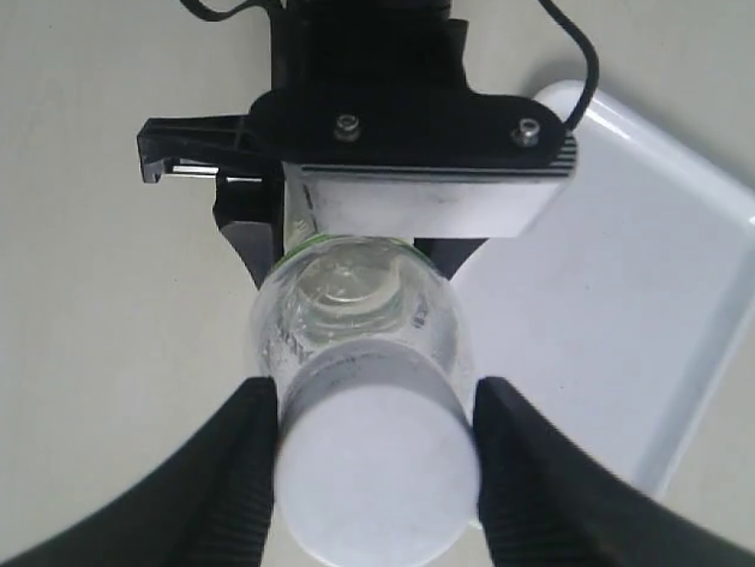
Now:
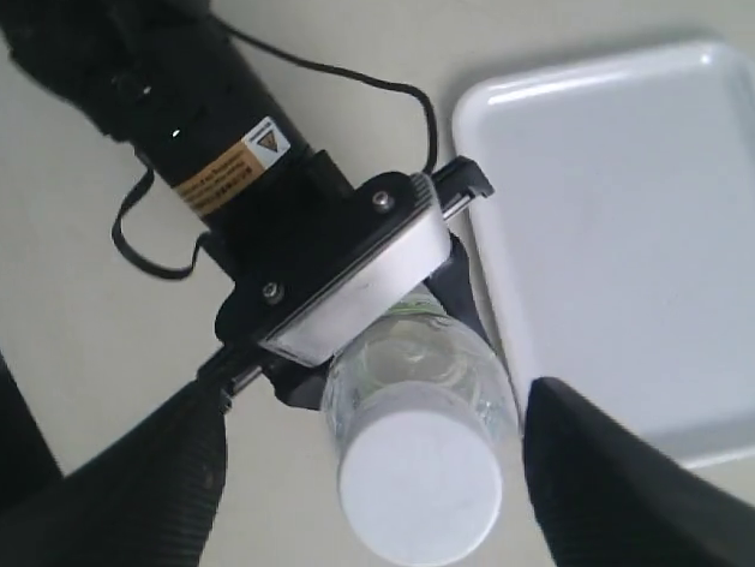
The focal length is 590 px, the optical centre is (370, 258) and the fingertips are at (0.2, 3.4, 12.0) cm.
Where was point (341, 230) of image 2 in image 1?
[461, 124]
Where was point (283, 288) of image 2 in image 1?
[360, 132]
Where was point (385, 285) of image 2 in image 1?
[455, 216]
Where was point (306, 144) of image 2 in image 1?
[450, 2]
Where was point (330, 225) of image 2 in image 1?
[452, 109]
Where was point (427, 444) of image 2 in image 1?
[410, 433]
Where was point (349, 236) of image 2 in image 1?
[467, 138]
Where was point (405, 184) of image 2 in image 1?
[557, 133]
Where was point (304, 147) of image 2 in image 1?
[448, 3]
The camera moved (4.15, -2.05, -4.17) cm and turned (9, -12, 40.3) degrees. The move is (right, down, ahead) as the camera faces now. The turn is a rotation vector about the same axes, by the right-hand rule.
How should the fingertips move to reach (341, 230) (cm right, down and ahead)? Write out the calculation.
In image 1: (461, 124)
Lens distortion: small
Corrected for the turn = (461, 124) rotated by (-9, 12, -40.3) degrees = (498, 140)
Shift in x = 498 - 341 = 157 px
Pixels from centre = 498 - 370 = 128 px
Depth = (focal length * move right - pixels from centre * move ahead) / shift = (590 * 4.15 - 128 * (-4.17)) / 157 = (2448.5 - (-533.76)) / 157 = 2982.26 / 157 = 19.0 cm
Right of the camera = (x - centre x) * depth / focal length = (341 - 370) * 19.0 / 590 = -0.9 cm
Down from the camera = (y - centre y) * depth / focal length = (230 - 258) * 19.0 / 590 = -0.9 cm
From the fingertips = (right, down, depth) - fingertips = (-0.9, -0.9, 19.0) - (0.2, 3.4, 12.0) = (-1.1, -4.3, 7.0) cm
Between the fingers? no
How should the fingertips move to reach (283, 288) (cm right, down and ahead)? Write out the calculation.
In image 1: (360, 132)
Lens distortion: small
Corrected for the turn = (360, 132) rotated by (-9, 12, -40.3) degrees = (427, 213)
Shift in x = 427 - 283 = 144 px
Pixels from centre = 427 - 370 = 57 px
Depth = (focal length * move right - pixels from centre * move ahead) / shift = (590 * 4.15 - 57 * (-4.17)) / 144 = (2448.5 - (-237.69)) / 144 = 2686.19 / 144 = 18.7 cm
Right of the camera = (x - centre x) * depth / focal length = (283 - 370) * 18.7 / 590 = -2.8 cm
Down from the camera = (y - centre y) * depth / focal length = (288 - 258) * 18.7 / 590 = 1.0 cm
From the fingertips = (right, down, depth) - fingertips = (-2.8, 1.0, 18.7) - (0.2, 3.4, 12.0) = (-3.0, -2.4, 6.7) cm
Between the fingers? no
